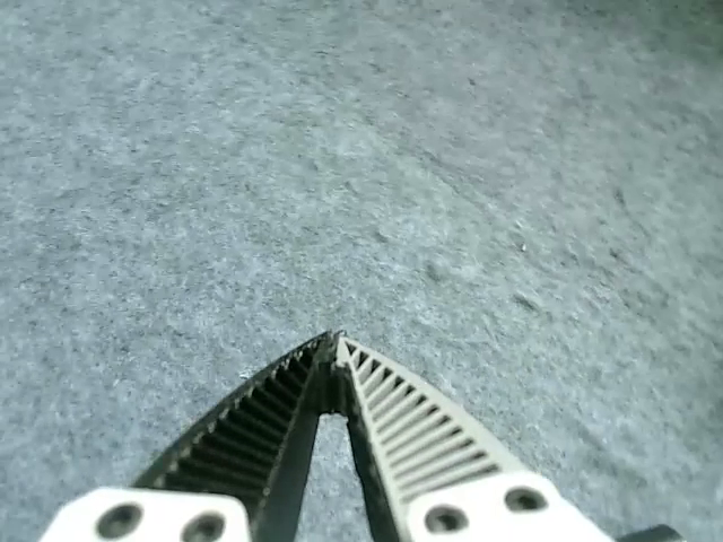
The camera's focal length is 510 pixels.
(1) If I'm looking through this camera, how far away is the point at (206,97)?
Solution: 23.3 cm
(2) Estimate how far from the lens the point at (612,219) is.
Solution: 21.7 cm
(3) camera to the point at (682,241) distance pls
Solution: 21.4 cm
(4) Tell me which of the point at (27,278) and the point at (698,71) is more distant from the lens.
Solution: the point at (698,71)
